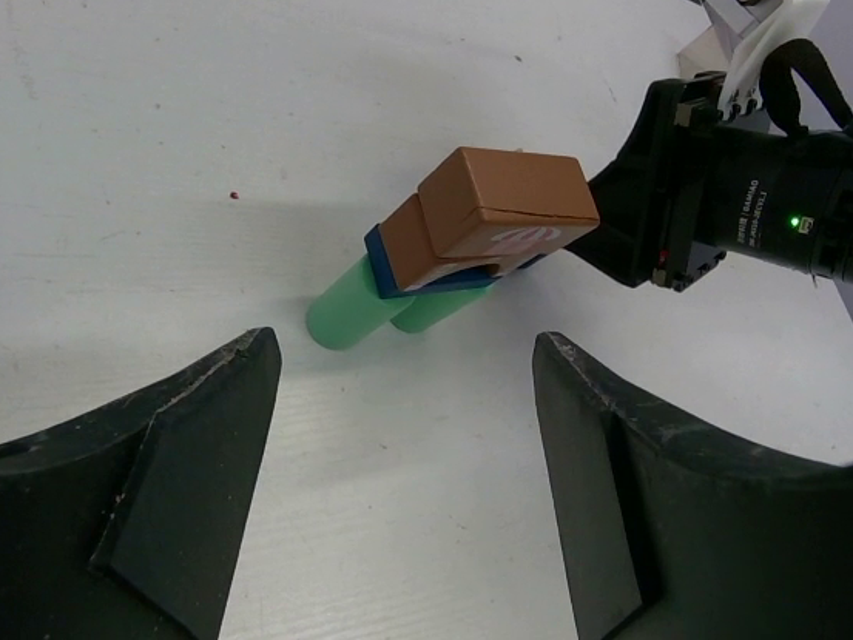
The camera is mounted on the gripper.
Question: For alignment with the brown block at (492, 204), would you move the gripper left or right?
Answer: Right.

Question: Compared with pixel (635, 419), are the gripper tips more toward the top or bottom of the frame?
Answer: Top.

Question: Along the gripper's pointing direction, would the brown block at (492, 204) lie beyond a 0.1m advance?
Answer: Nope.

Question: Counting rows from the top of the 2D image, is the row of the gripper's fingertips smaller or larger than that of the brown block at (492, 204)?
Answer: Larger.

